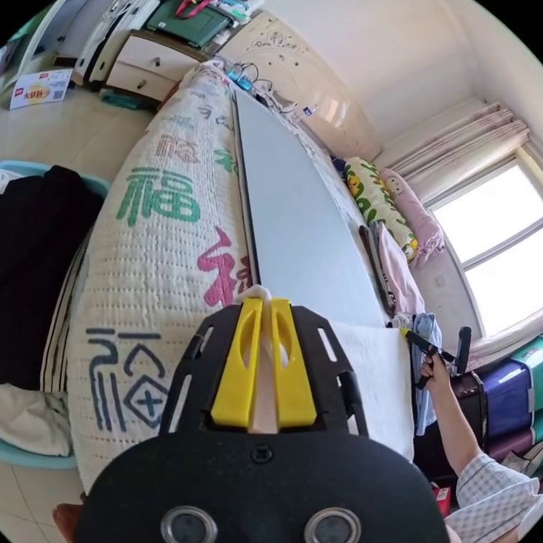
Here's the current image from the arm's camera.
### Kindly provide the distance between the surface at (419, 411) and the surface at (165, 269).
approx. 0.802 meters

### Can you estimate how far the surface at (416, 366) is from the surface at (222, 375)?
approx. 0.747 meters

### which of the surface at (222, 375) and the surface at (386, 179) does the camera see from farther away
the surface at (386, 179)

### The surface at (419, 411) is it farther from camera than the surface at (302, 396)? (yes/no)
yes

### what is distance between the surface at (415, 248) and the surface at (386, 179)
approx. 0.760 meters

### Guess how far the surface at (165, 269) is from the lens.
approx. 0.179 meters

